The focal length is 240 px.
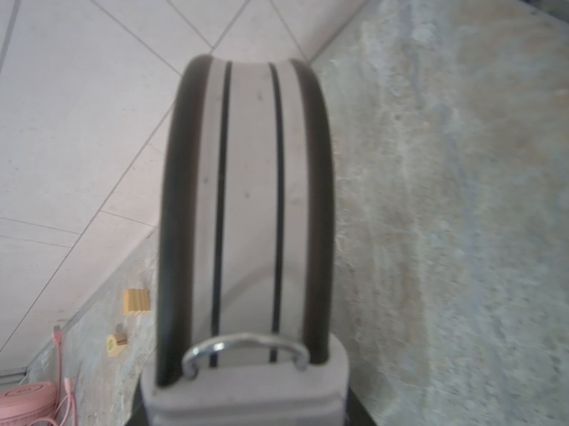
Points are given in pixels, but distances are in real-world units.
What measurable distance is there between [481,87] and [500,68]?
1.2cm

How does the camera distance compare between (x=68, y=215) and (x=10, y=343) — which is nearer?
(x=68, y=215)

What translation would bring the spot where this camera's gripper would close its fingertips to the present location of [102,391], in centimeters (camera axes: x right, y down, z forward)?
(-26.7, 20.2, 22.9)

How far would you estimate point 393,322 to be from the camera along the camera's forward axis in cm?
16.1

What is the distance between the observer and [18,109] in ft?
0.62

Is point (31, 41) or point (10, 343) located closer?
point (31, 41)

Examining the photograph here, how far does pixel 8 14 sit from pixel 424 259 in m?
0.32

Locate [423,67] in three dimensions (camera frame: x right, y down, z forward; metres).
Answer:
(0.097, -0.097, 0.196)

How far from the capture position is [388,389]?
152 millimetres

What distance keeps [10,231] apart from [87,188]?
0.402 feet

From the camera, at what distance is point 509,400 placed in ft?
0.42

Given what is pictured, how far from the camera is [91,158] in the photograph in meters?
0.25

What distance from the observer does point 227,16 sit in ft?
0.70

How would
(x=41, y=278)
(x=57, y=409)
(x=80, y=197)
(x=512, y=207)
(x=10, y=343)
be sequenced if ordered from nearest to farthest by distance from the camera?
(x=512, y=207) < (x=80, y=197) < (x=41, y=278) < (x=57, y=409) < (x=10, y=343)

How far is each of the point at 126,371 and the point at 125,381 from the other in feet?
0.04

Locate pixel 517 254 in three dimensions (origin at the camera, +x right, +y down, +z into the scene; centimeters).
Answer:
(11.9, 2.1, 14.4)

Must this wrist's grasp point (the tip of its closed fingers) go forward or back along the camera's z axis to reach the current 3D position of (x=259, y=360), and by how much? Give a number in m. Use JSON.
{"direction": "back", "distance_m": 0.034}

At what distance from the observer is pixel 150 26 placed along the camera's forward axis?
0.20 m

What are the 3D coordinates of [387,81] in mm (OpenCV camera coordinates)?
(78, -95, 208)

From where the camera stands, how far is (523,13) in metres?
0.17

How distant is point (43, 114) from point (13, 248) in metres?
0.22

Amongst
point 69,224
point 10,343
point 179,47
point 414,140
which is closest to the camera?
point 414,140

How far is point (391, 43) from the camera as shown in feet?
0.71

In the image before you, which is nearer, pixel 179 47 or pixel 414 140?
pixel 414 140

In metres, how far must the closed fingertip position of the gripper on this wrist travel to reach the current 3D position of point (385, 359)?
0.11

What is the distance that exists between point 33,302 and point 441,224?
63.3cm

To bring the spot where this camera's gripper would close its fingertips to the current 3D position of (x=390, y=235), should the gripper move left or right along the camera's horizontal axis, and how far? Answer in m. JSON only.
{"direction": "right", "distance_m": 0.086}
